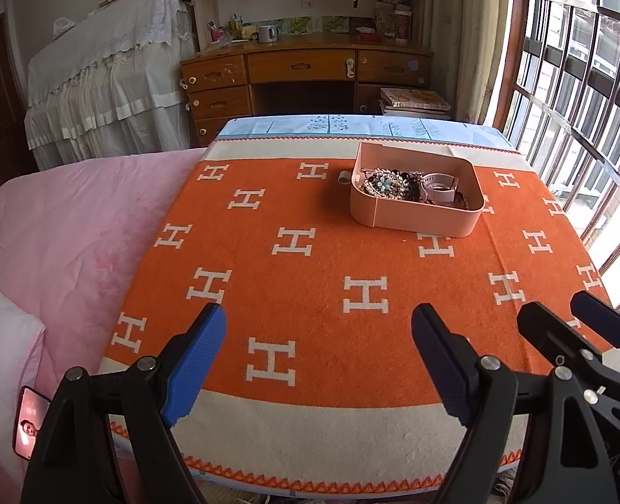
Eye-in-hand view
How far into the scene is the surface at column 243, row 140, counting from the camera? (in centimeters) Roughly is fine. 52 centimeters
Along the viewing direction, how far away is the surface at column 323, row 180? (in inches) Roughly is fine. 17 inches
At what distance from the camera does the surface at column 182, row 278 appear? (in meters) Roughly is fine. 0.32 meters
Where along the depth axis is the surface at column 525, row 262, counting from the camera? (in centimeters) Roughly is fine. 29 centimeters
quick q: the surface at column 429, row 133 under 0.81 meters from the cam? yes
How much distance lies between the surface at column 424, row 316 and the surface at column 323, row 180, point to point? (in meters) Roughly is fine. 0.34 meters
